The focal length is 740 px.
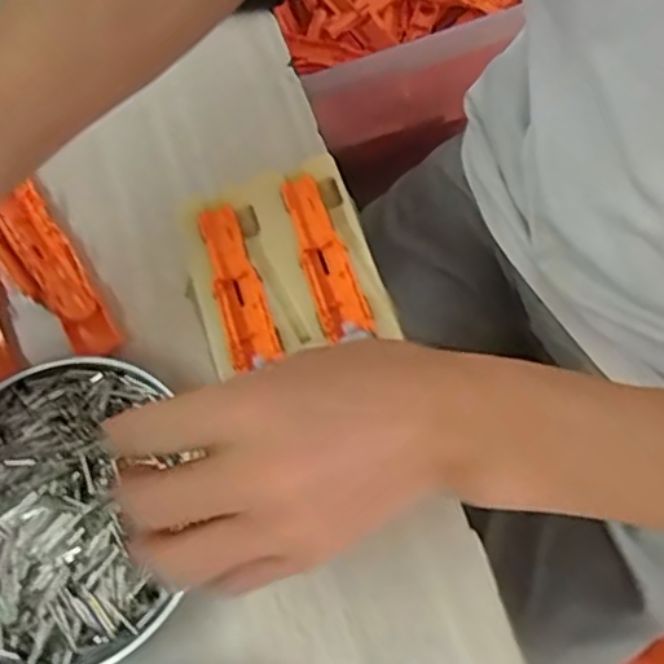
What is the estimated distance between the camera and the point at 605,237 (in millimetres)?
389

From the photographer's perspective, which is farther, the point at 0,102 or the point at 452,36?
the point at 452,36

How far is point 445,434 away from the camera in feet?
0.91

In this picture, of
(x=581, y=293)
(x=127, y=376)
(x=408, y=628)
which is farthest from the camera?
(x=581, y=293)

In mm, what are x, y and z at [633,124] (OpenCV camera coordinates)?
(147, -101, 339)

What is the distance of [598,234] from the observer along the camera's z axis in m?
0.39

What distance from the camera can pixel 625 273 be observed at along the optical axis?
391 mm

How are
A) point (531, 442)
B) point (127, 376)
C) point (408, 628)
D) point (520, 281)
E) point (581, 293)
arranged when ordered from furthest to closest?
1. point (520, 281)
2. point (581, 293)
3. point (127, 376)
4. point (408, 628)
5. point (531, 442)

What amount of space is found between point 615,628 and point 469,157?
0.30 metres

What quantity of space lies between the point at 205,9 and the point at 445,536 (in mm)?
259

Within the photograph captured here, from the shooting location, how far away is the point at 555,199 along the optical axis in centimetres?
40.4

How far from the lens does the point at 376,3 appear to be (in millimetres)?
726

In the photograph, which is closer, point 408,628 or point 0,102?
point 0,102

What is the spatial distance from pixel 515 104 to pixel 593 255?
125 millimetres

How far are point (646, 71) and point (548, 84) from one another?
66mm

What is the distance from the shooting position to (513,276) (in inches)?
19.29

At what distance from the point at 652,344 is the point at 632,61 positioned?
162mm

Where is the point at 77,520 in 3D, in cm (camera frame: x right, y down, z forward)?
(-11.4, 8.3, 36.0)

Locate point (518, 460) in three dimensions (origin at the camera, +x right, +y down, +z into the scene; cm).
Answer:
(6.8, 4.5, 27.2)

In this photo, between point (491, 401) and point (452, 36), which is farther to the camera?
point (452, 36)

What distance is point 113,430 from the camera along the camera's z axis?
0.28 metres

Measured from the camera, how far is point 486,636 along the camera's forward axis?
1.107ft

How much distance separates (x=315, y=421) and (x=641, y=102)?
21.3 cm
